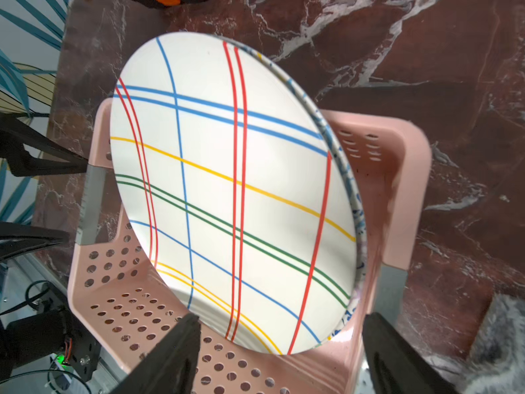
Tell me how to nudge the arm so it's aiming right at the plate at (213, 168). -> 50 mm left, 31 mm up
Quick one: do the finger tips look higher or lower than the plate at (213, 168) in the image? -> lower
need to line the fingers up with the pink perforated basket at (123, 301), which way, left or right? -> left
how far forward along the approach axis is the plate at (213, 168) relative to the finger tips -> approx. 93 mm
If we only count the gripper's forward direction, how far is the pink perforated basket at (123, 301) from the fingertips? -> approx. 117 mm
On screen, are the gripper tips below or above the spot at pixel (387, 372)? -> above
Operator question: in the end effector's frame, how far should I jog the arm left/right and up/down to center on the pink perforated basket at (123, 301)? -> 184 mm left, 130 mm down
